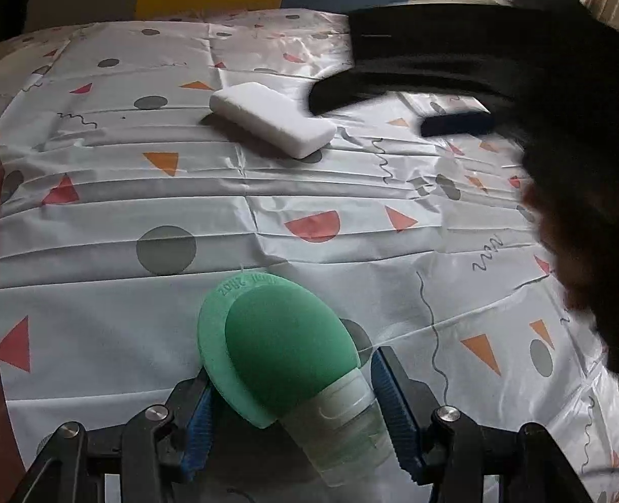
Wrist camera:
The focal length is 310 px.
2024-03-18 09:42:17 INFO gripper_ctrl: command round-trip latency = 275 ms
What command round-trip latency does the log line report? The log line reports a command round-trip latency of 275 ms.
Camera-to-green silicone squeeze bottle at (x=286, y=351) range in cm? A rough figure will do. Number only. 10
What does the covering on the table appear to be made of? It appears to be made of a thin, creased plastic sheet.
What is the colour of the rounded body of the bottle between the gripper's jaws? Green
Tell me the distance from the viewpoint to pixel (x=122, y=358). I need it in cm. A rough figure will do. Number only. 11
What's the distance from my viewpoint to the white sponge block at (x=273, y=117) in cm? A rough figure will do. Number only. 22
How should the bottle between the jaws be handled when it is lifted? It should be gripped gently so that any contents are not squeezed out.
